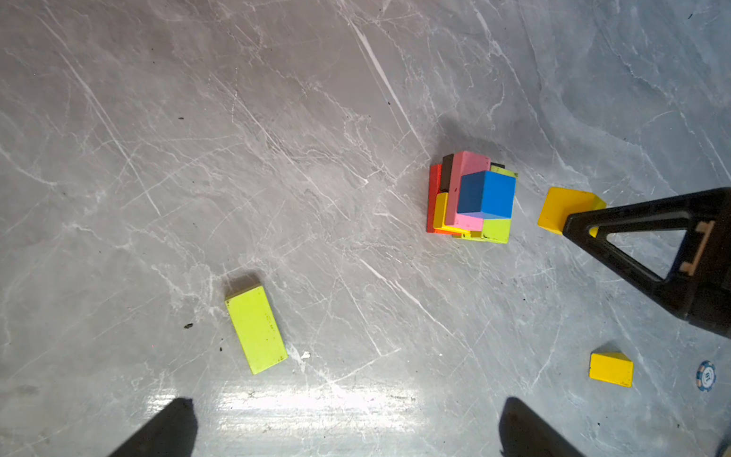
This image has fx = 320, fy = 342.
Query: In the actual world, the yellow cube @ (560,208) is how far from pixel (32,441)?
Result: Approximately 0.406 meters.
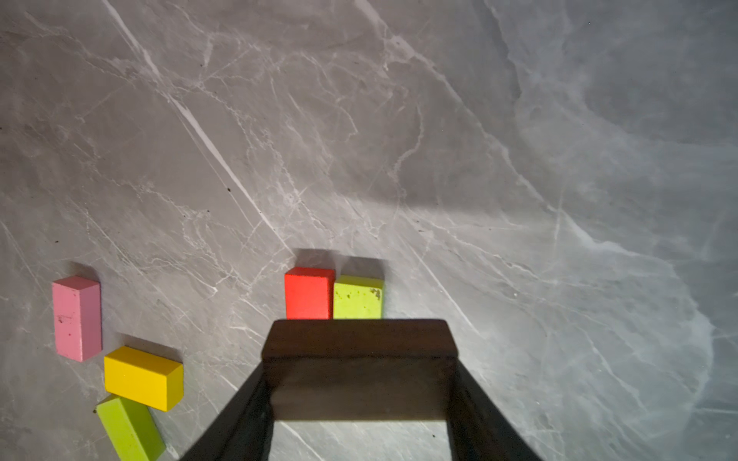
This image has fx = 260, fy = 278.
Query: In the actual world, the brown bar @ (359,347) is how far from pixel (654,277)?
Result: Approximately 0.166 meters.
